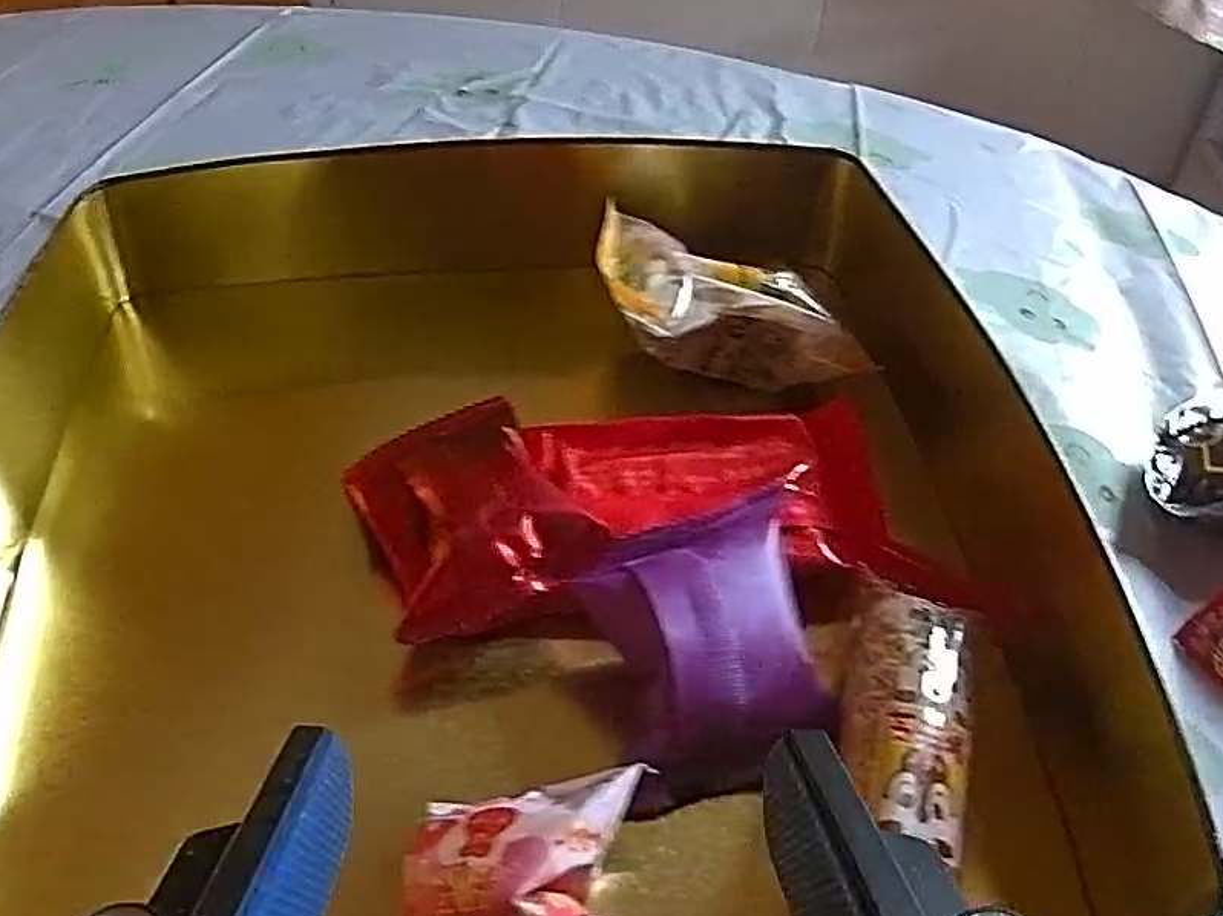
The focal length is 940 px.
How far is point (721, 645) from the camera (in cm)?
19.4
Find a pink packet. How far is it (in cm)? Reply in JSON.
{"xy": [501, 880], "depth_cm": 15.7}
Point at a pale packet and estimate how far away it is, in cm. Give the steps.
Position in the image: (724, 320)
Edges: (596, 267), (866, 370)
Span in the image = sqrt((866 - 596)**2 + (370 - 267)**2) = 289 px
Physical span ~ 8.7 cm
Distance from the camera = focal length * physical span / span in the image = 940 * 8.7 / 289 = 28.3 cm
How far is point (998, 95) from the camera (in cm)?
118.8
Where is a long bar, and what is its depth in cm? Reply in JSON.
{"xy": [915, 711], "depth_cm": 18.4}
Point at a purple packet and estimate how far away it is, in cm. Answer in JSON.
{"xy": [708, 642], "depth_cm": 19.4}
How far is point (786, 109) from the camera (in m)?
0.43
